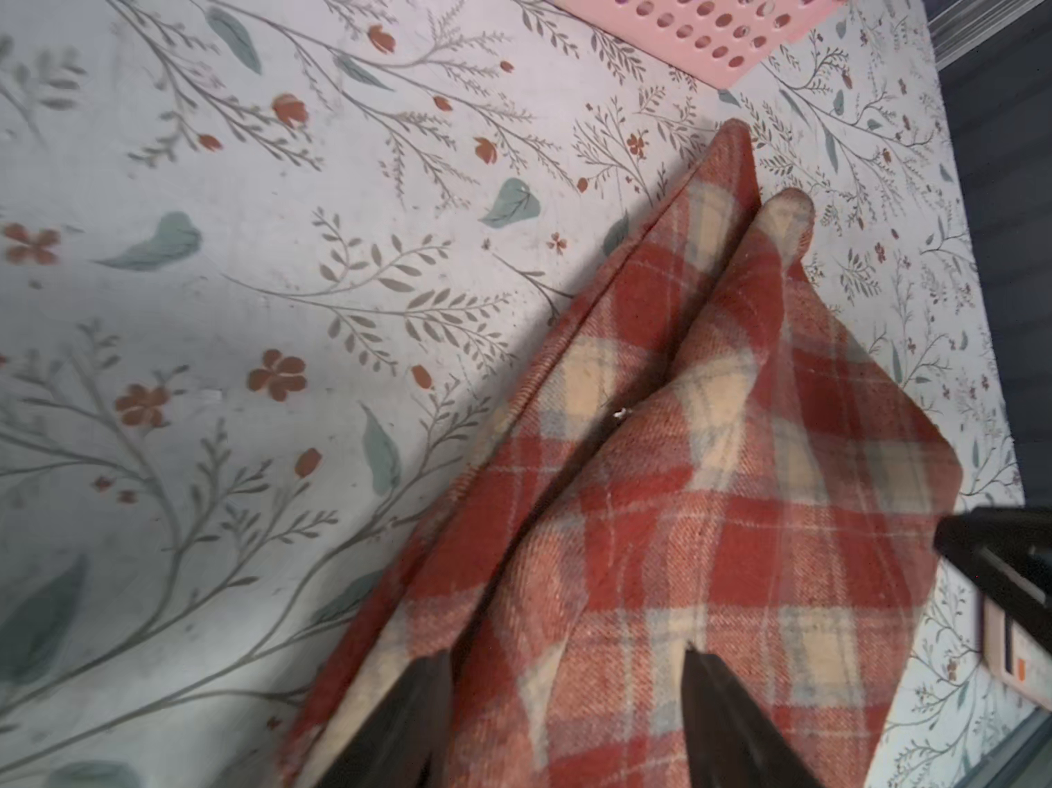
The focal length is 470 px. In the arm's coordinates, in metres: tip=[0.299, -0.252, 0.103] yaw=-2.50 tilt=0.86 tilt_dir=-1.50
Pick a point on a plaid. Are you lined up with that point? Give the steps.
Plaid: pixel (723, 523)
Where the gripper would land if lowered straight down: (452, 624)
Gap right in the image ≈ 0.126 m
Gap up in the image ≈ 0.030 m
Image right, in the arm's axes = (cos(yaw), sin(yaw)) = (cos(-2.50), sin(-2.50)) = (-0.801, -0.598)
Image up, in the arm's axes = (-sin(yaw), cos(yaw)) = (0.598, -0.801)
Move = gap right × image right + gap up × image up = 0.126 × (-0.801, -0.598) + 0.030 × (0.598, -0.801) = (-0.083, -0.099) m
Goal = tip + move = (0.299, -0.252) + (-0.083, -0.099) = (0.216, -0.351) m
Length of the move = √((-0.083)² + (-0.099)²) = 0.129 m
Lined up (within 0.02 m)? 0.129 ≥ 0.02, so no
